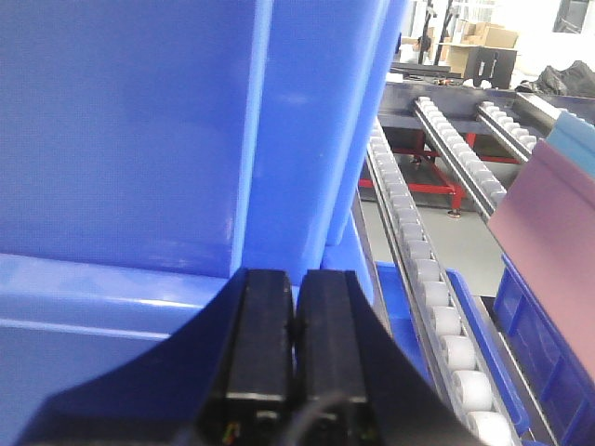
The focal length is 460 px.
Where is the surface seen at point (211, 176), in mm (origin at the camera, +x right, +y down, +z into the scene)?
(-31, -10, 186)

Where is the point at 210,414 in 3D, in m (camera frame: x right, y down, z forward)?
(-0.011, 0.030, 0.066)

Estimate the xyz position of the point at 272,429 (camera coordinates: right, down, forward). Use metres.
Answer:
(-0.002, 0.038, 0.076)

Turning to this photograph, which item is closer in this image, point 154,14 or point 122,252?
point 154,14

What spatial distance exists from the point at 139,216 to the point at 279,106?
0.247 feet

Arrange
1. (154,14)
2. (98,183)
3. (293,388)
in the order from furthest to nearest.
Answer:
1. (98,183)
2. (154,14)
3. (293,388)

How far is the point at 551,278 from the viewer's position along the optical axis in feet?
1.318

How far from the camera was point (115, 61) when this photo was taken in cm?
16.1

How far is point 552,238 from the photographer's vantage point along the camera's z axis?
0.403 metres

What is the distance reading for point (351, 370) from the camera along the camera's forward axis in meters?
0.080

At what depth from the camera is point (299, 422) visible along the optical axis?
7.6 centimetres

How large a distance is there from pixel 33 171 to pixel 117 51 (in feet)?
0.212

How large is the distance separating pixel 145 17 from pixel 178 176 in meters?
0.061

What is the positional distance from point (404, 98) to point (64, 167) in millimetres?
1001

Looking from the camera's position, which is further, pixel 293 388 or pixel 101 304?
pixel 101 304

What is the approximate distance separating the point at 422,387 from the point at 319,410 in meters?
0.017

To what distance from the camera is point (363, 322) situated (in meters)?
0.094

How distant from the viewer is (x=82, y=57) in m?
0.161

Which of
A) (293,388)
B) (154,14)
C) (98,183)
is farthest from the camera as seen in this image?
(98,183)

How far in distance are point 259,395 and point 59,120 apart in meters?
0.142

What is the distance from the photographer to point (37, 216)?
7.73 inches

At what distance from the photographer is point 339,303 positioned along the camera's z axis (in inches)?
3.95
